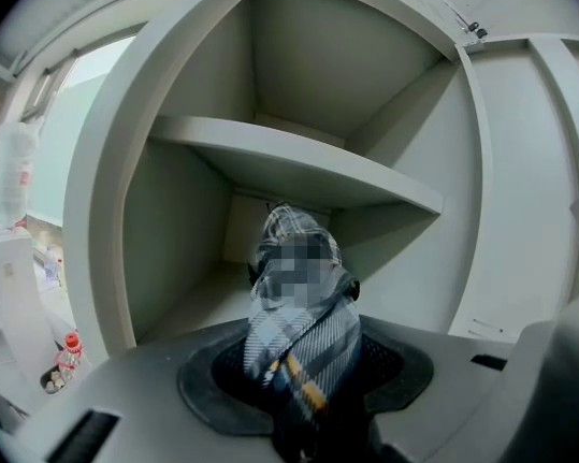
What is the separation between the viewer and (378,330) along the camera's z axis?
6.5 cm

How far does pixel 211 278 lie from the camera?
0.318 meters

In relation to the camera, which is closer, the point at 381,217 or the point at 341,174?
the point at 341,174

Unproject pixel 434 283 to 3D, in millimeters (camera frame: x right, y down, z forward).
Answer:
(150, 53, 127)

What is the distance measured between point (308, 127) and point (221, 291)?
50.2 cm

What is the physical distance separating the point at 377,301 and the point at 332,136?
47.9 centimetres

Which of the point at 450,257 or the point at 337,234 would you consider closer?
the point at 450,257

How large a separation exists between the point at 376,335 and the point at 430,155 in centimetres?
22.7

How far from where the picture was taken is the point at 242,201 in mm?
451

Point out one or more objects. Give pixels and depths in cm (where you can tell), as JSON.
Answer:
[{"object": "folded plaid umbrella", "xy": [303, 328]}, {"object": "shelf", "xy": [291, 160], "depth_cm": 11.2}]

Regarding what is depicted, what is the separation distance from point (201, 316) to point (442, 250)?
303mm

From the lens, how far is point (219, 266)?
0.398m

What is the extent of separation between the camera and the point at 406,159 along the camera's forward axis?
20.2 centimetres

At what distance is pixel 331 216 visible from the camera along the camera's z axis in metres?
0.462

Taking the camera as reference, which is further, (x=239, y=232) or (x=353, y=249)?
(x=239, y=232)

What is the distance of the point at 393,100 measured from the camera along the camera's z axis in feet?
0.757

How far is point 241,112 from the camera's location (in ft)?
0.913

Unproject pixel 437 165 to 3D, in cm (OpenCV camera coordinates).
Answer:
(17.8, -8.3, 14.5)
